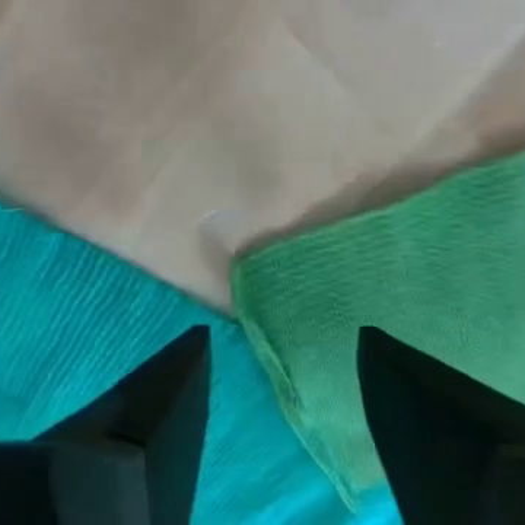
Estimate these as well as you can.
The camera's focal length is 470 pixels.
> Next target the green cloth seen at (524,270): what gripper-frame move gets the fingertips there in centimeters? Count right and up and forward as positive.
+6.7, +0.9, +2.5
